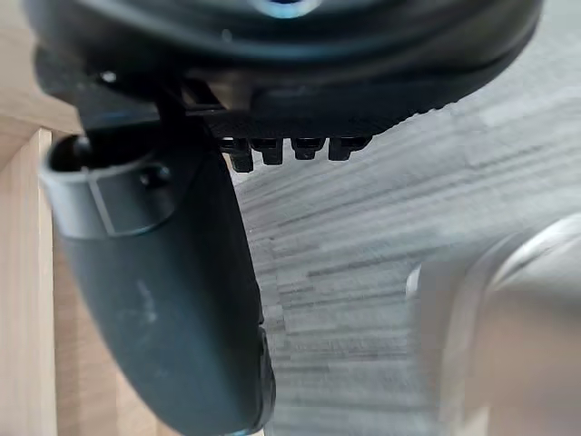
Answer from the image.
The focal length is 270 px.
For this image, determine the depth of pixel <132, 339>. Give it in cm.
Approx. 6.5 cm.
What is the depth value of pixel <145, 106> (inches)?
Approx. 2.1 in.
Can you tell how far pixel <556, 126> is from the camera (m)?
Approx. 0.454 m.
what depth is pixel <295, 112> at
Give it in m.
Approx. 0.063 m.
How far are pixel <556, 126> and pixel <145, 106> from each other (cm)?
Approx. 63.1 cm.
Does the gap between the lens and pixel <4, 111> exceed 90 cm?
No.
